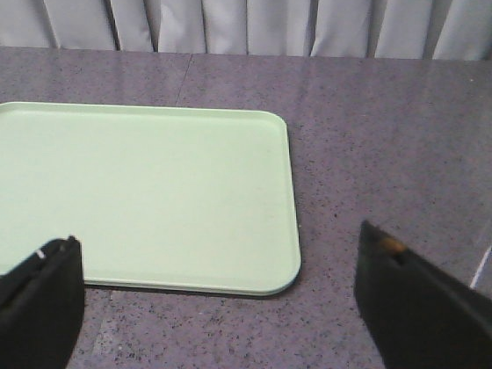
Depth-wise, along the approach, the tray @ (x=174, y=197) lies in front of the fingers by 28.4 cm.
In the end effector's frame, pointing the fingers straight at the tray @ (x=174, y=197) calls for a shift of 3.8 cm left and 12.4 cm down.
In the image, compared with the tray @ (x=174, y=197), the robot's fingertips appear lower.
